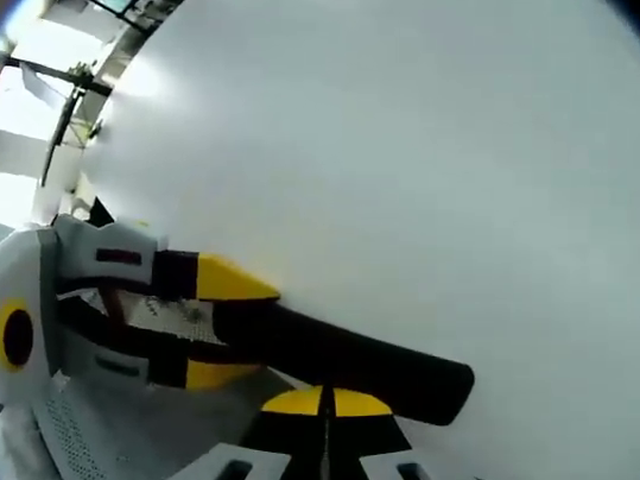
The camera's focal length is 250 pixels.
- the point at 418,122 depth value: 12.8 cm
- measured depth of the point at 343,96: 14.7 cm
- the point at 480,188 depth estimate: 11.2 cm
